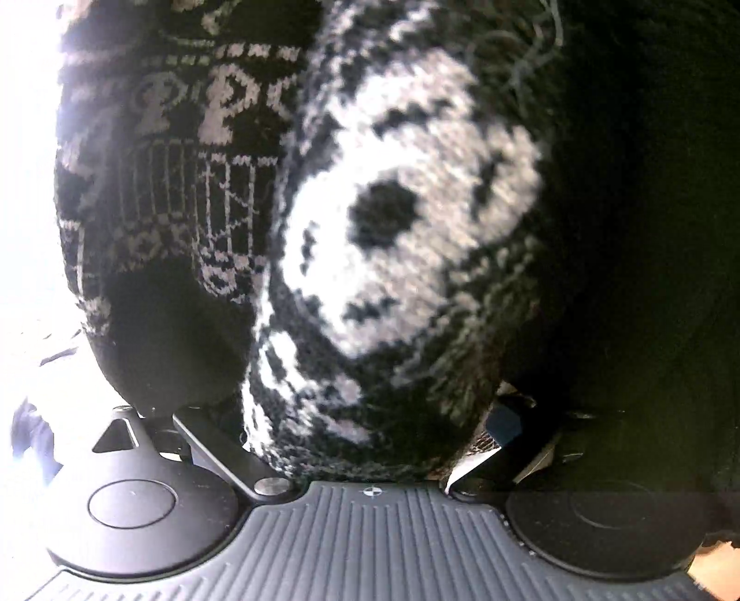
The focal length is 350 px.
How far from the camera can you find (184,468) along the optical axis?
5.9cm

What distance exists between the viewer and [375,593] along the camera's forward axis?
3.6cm

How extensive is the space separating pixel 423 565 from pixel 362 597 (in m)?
0.011

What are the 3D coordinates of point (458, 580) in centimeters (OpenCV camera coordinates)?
(1.3, 4.1, 3.8)

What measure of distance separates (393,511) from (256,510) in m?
0.025

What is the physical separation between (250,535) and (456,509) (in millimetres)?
37

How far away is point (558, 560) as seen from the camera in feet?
0.119

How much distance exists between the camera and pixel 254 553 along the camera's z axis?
4.1 centimetres

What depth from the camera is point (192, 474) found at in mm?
57

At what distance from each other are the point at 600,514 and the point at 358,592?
0.044 meters

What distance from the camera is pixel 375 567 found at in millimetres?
41

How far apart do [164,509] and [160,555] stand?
0.037ft

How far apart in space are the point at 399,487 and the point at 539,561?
1.24 inches

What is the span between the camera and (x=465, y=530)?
0.049 meters

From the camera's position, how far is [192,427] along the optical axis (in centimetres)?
7.7

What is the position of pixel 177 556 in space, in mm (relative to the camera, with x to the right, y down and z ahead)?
(-30, 39, 36)

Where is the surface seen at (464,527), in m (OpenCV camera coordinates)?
(0.016, 0.039, 0.049)

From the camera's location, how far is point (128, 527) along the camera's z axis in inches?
1.49
